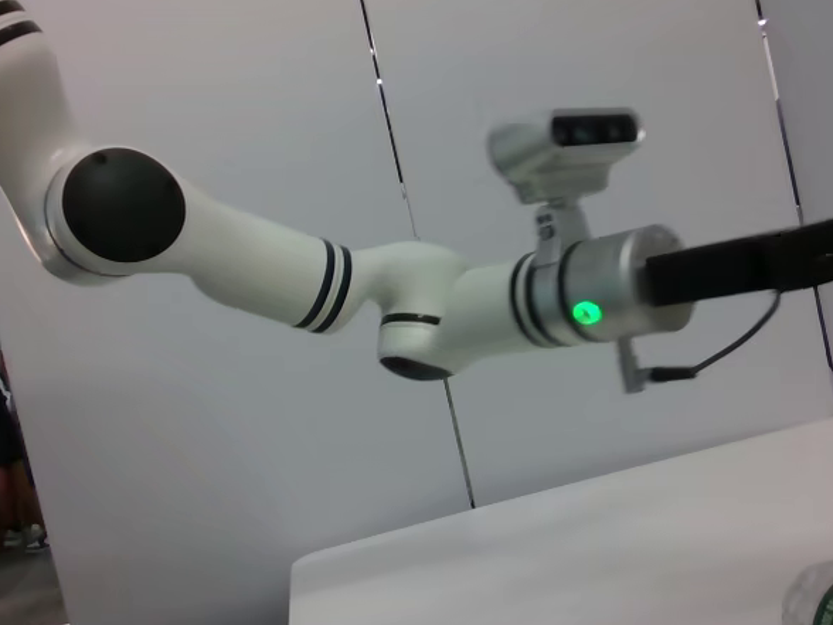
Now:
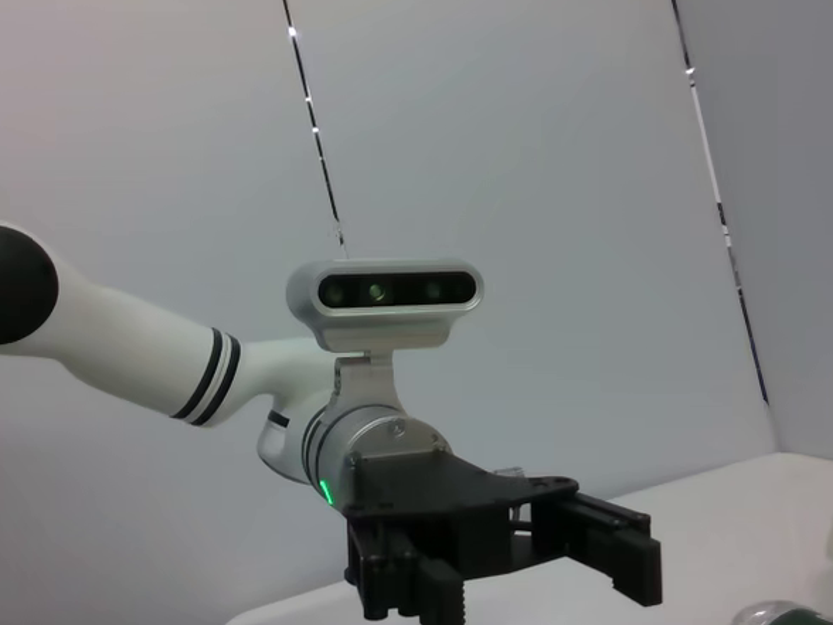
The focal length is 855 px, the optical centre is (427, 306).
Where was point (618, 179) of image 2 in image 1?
[685, 136]
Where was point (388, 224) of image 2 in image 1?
[451, 181]
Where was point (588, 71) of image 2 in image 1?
[658, 25]
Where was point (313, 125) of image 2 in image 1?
[377, 76]
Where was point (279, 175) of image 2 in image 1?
[345, 131]
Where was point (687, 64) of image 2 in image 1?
[761, 18]
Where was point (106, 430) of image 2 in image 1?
[179, 378]
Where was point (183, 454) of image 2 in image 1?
[251, 402]
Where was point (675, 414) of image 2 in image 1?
[735, 375]
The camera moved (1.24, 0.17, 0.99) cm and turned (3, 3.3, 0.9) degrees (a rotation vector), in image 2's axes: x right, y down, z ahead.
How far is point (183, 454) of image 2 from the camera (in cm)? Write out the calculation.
Same point in image 1: (251, 402)
Lens distortion: small
Corrected for the turn = (251, 402) rotated by (-3, -3.3, -0.9) degrees = (199, 453)
Parallax in x = 199 - 183 = 16 px
Pixels from centre = 199 - 427 = -228 px
Depth = (focal length * move right - pixels from centre * move ahead) / parallax = (855 * 1.24 - (-228) * 0.99) / 16 = (1060.2 - (-225.72)) / 16 = 1285.92 / 16 = 80.4 cm
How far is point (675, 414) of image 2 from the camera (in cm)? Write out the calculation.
Same point in image 1: (735, 375)
Lens distortion: small
Corrected for the turn = (735, 375) rotated by (-3, -3.3, -0.9) degrees = (683, 414)
Parallax in x = 683 - 675 = 8 px, too small to triangulate
Depth by eye ≈ 89.9 cm
